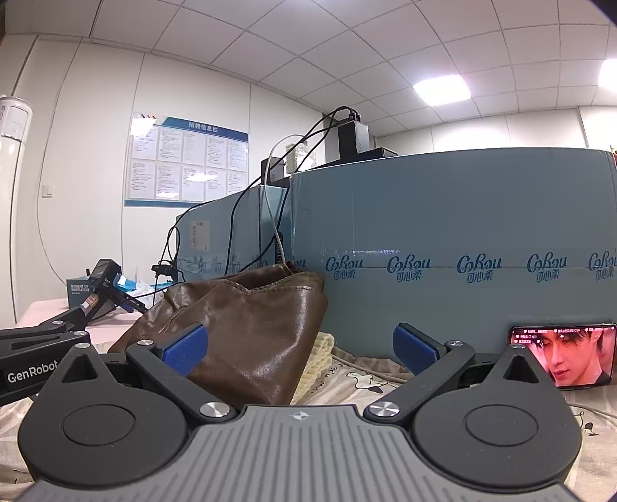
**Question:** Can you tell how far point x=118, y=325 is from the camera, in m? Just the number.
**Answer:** 0.548

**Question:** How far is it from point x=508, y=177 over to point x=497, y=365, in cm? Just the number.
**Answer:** 28.3

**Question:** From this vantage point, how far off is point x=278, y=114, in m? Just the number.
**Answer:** 2.909

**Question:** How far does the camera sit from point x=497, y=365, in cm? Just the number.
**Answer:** 6.6

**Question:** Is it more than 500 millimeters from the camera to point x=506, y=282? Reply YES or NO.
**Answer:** NO

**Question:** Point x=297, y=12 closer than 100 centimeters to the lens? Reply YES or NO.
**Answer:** NO

